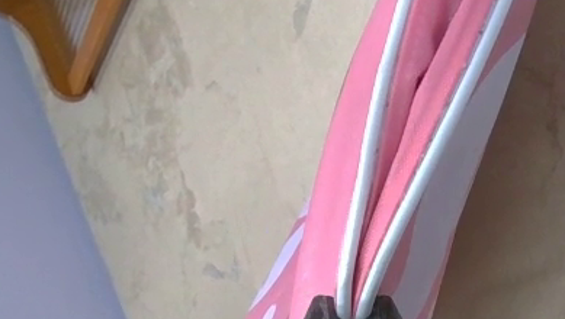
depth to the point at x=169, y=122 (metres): 0.595
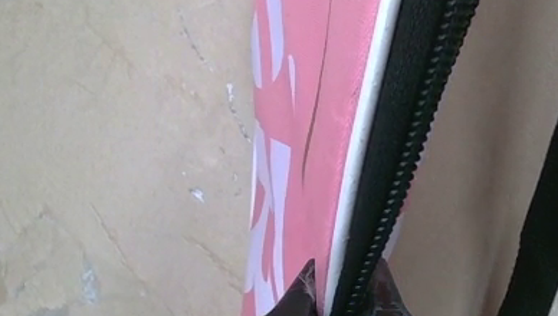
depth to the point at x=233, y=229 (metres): 0.312
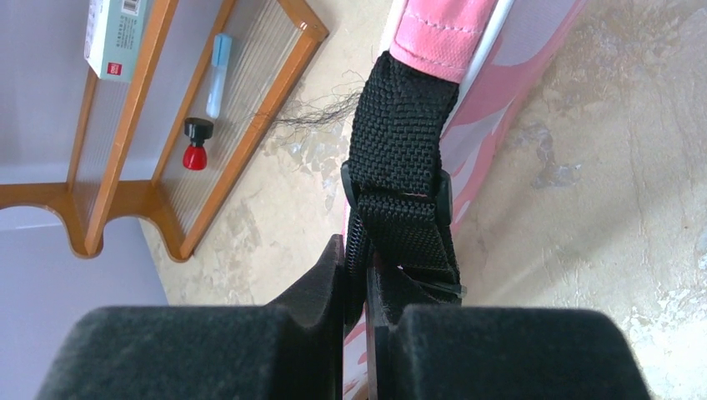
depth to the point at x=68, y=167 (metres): 0.598
